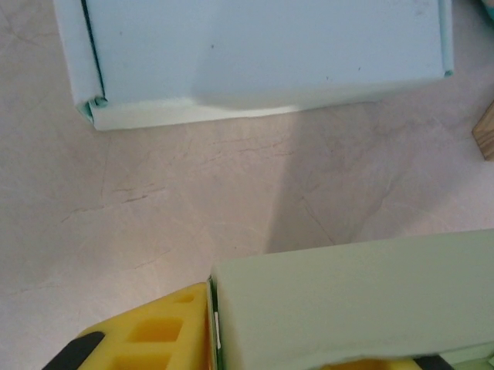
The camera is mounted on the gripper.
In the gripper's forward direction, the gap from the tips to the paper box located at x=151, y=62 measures 2.2 centimetres.
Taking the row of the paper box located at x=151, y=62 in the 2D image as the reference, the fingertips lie below it.
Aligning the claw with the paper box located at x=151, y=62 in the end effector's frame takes 2.6 centimetres left and 6.7 centimetres up.
